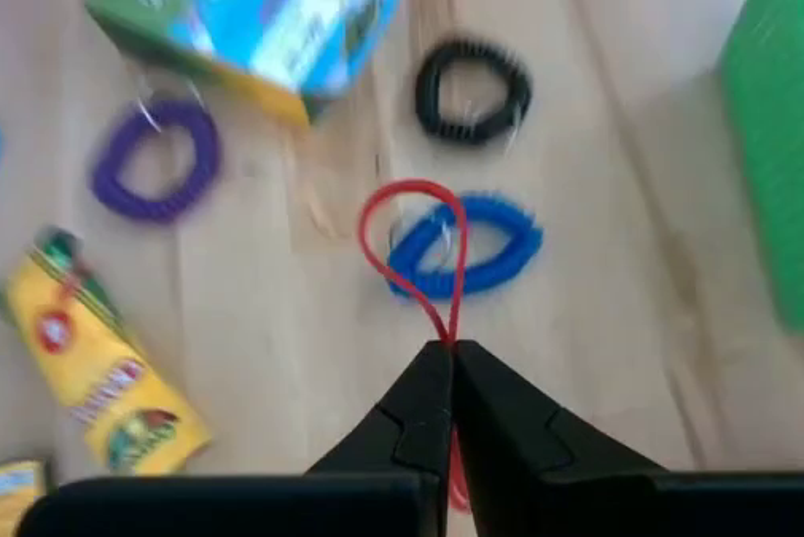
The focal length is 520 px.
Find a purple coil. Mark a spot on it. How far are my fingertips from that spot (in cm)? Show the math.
Where the fingertips would meet: pixel (465, 371), depth ≈ 10.9 cm
Purple coil: pixel (172, 112), depth ≈ 21.0 cm
Forward = object depth - fingertip depth = 21.0 - 10.9 = 10.1 cm
Right of the fingertips ≈ -10.9 cm
Down from the fingertips ≈ -8.8 cm
Total distance = sqrt(forward^2 + right^2 + down^2) = sqrt(10.1^2 + (-10.9)^2 + (-8.8)^2) = 17.3 cm
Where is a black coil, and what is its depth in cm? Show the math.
Pixel: (459, 48)
Edges: (418, 79), (527, 107)
Size in pixels = sqrt((527 - 418)^2 + (107 - 79)^2) = 113 px
Real size ≈ 4.7 cm
Distance = focal length * real size / size in pixels = 520 * 4.7 / 113 = 21.6 cm
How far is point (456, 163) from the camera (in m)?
0.213
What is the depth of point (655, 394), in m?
0.189
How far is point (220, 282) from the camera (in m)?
0.199
